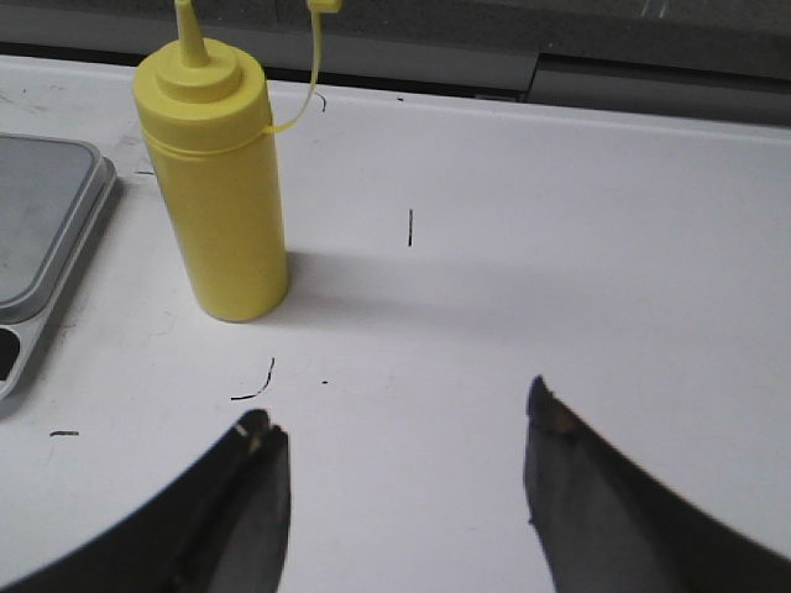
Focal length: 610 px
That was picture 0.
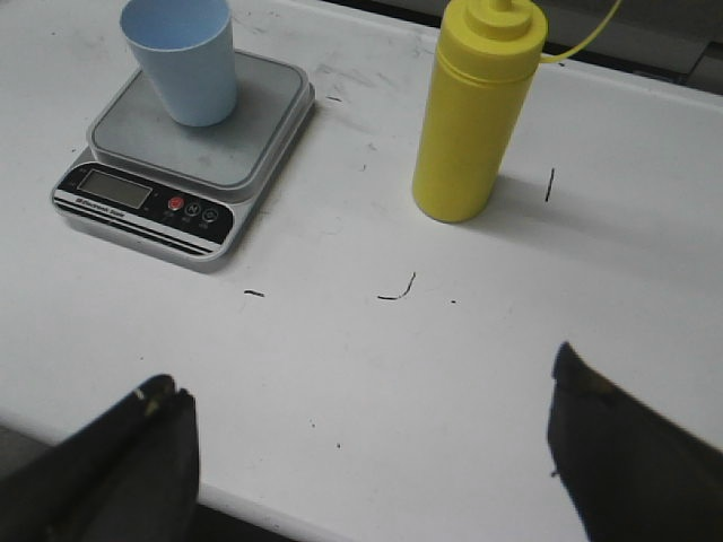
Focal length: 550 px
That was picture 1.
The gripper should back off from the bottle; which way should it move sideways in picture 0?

right

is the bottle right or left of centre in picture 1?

right

